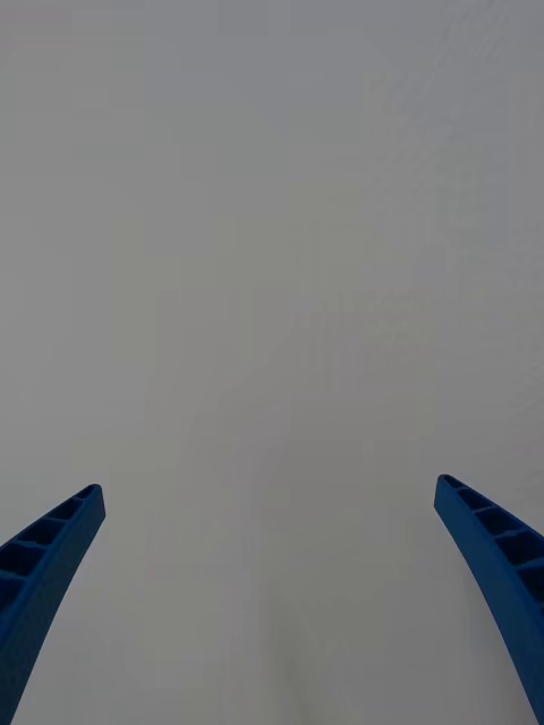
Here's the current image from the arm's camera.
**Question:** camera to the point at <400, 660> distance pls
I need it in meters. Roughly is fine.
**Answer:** 0.21 meters

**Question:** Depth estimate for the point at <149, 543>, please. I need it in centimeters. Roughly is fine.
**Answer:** 25 centimeters

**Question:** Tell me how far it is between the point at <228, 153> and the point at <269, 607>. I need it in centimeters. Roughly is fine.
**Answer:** 24 centimeters

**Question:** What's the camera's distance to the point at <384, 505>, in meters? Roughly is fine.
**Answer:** 0.21 meters

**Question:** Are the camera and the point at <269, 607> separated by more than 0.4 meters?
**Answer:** no

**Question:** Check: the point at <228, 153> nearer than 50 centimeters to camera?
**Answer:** yes

